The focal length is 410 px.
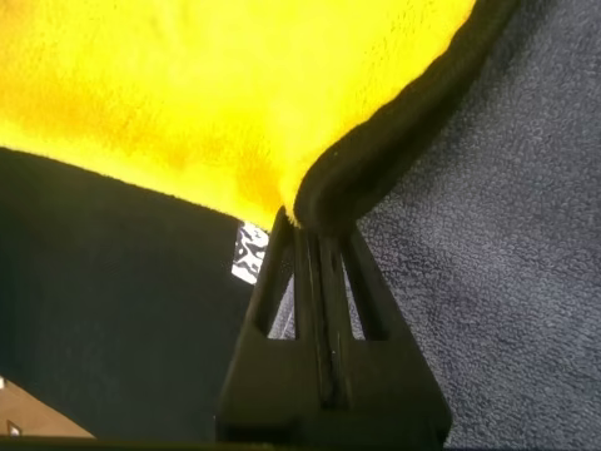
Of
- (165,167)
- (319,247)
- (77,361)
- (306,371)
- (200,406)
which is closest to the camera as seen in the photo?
(306,371)

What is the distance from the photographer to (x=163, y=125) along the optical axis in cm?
15.1

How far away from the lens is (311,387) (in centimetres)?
7.4

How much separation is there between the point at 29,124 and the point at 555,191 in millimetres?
200

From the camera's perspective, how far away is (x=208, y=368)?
0.193m

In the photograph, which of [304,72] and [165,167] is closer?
[304,72]

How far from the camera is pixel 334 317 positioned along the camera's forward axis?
87mm

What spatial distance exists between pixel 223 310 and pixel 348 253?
0.091 metres

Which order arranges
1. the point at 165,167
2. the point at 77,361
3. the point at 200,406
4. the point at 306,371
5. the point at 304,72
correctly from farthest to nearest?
the point at 77,361
the point at 200,406
the point at 165,167
the point at 304,72
the point at 306,371

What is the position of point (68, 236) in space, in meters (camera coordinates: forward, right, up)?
(0.207, -0.122, -0.006)

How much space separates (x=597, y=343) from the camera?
0.119 meters

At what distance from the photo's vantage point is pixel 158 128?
15.2 centimetres

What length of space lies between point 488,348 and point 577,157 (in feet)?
0.206

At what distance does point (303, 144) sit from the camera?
0.132 meters

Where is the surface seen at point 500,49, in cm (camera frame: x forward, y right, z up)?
(11.1, 5.3, 4.7)

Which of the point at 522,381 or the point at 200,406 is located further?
the point at 200,406

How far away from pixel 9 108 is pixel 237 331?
0.142 meters

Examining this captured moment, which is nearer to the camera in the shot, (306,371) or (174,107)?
(306,371)

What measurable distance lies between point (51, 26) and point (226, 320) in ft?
0.459

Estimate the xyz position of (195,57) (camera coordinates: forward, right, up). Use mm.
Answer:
(141, -37, 59)

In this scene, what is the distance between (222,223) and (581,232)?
12.0cm

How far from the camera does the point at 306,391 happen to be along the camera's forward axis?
73mm

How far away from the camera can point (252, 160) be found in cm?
14.3
